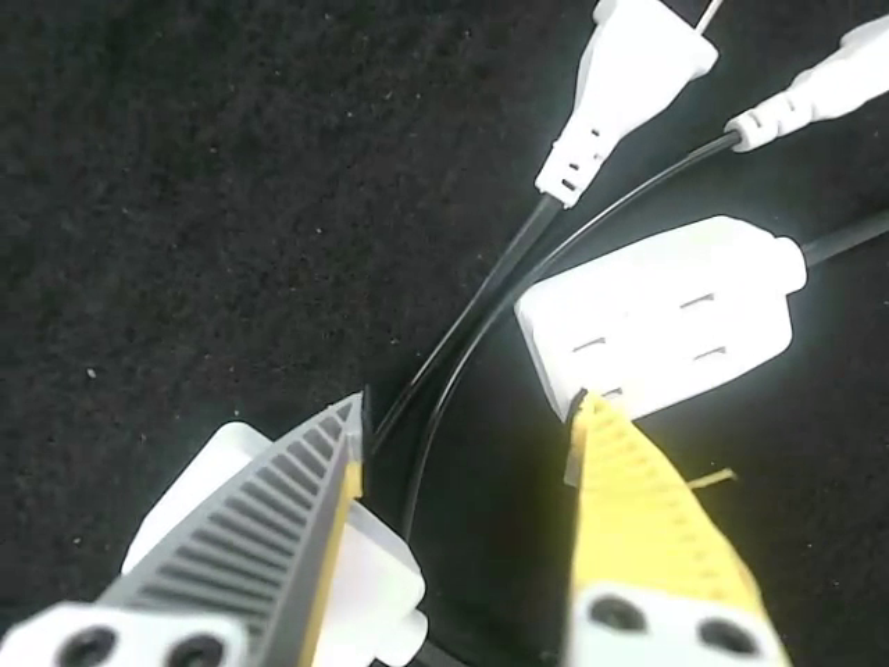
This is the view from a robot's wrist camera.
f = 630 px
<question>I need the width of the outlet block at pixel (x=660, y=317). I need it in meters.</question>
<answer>0.032 meters.</answer>
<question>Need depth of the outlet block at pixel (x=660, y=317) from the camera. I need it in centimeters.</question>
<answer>11.9 centimeters.</answer>
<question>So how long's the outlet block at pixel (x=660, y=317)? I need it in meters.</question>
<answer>0.059 meters.</answer>
